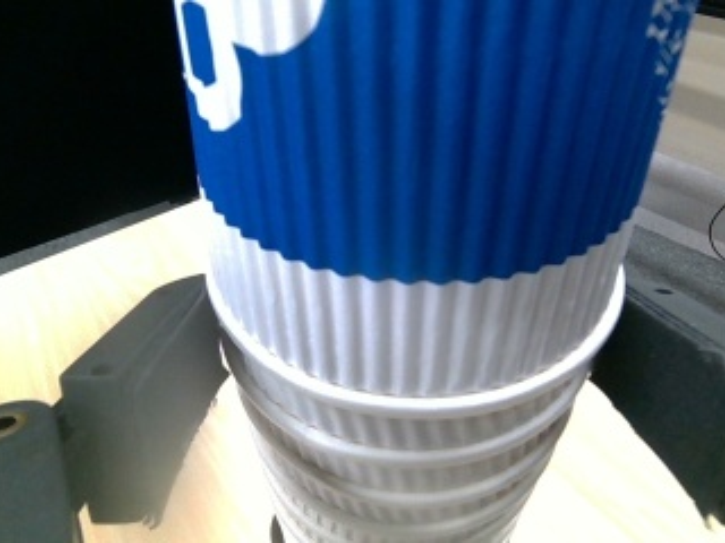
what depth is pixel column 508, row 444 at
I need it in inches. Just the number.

2.6

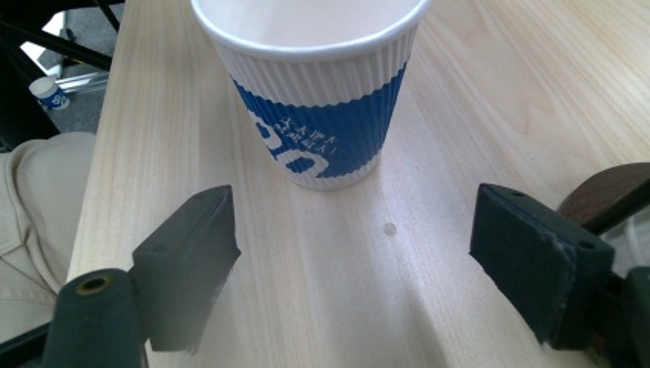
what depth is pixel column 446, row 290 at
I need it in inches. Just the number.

5.4

